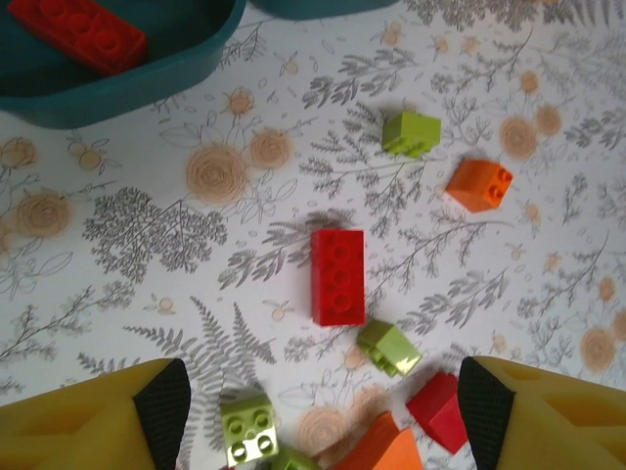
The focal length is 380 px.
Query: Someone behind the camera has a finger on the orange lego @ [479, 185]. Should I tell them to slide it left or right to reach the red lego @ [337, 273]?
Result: left
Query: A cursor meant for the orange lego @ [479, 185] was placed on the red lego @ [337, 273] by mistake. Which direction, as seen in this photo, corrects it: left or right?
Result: right
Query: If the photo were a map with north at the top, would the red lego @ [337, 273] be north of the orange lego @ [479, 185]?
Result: no
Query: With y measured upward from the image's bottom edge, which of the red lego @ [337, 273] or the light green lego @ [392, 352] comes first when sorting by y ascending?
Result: the light green lego
